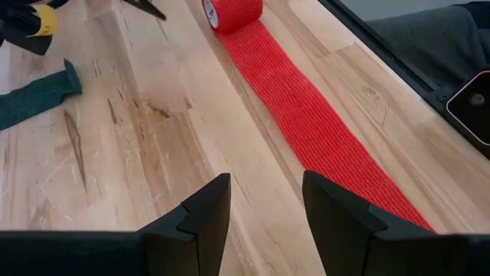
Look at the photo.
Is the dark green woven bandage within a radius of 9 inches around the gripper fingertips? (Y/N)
N
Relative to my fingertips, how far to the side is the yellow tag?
Left by 7 inches
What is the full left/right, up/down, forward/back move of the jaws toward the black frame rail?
Right by 5 inches; up by 2 inches; forward by 7 inches
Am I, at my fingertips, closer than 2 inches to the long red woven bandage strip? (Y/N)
N
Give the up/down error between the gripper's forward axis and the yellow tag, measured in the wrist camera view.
Up by 3 inches
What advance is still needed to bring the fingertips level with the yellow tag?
5 inches
